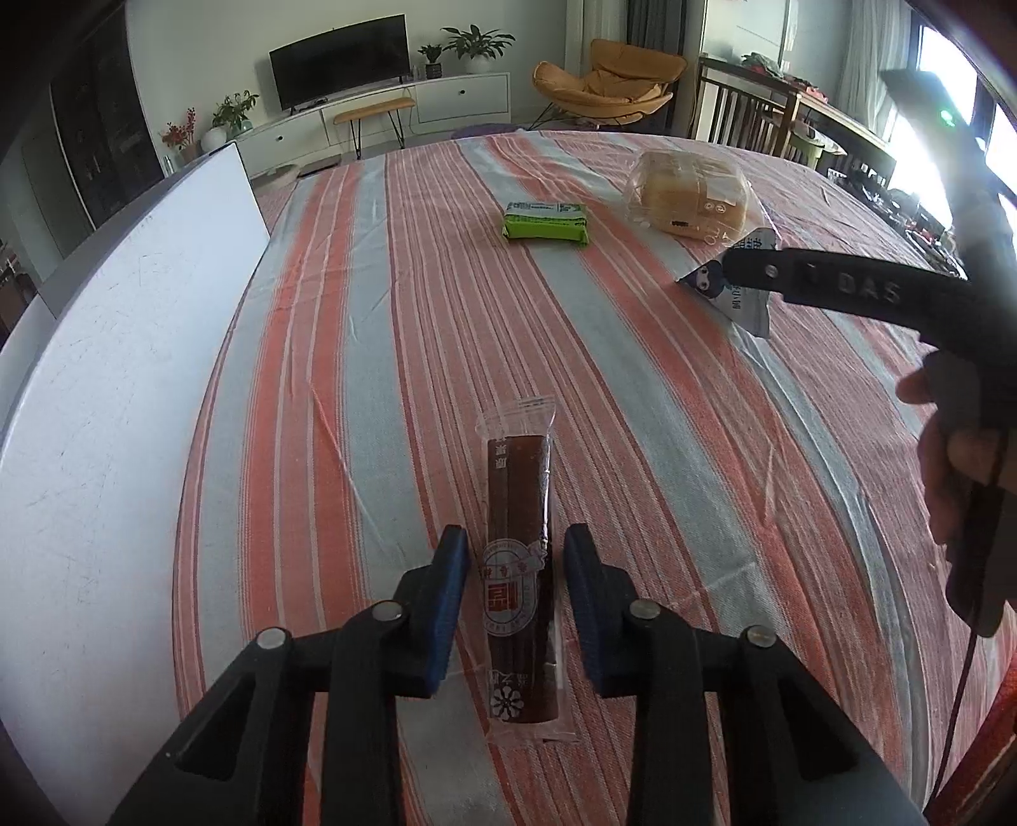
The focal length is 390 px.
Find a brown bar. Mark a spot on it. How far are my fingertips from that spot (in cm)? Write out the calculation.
Where the fingertips would meet: at (512, 540), depth ≈ 13.1 cm
Brown bar: at (517, 569), depth ≈ 10.8 cm
Forward = object depth - fingertip depth = 10.8 - 13.1 = -2.3 cm
Right of the fingertips ≈ 0.1 cm
Down from the fingertips ≈ 0.3 cm
Straight-line distance = √(forward² + right² + down²) = √((-2.3)² + 0.1² + 0.3²) = 2.3 cm
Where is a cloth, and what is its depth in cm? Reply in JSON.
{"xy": [747, 474], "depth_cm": 14.0}
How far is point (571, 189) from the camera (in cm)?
27.1
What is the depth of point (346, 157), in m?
1.742
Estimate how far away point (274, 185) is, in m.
1.582
